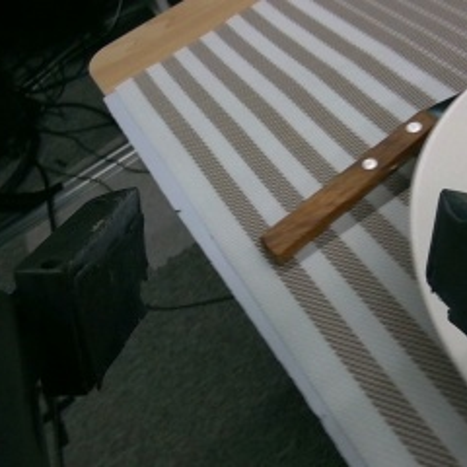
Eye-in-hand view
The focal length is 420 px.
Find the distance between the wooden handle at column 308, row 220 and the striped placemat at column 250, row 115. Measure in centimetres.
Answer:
Close to 9 centimetres.
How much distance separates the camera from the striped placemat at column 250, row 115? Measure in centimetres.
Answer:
It's about 25 centimetres away.
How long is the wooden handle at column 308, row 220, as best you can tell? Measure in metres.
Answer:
I'd say 0.10 metres.
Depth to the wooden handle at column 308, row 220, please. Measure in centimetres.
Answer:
19 centimetres, roughly.
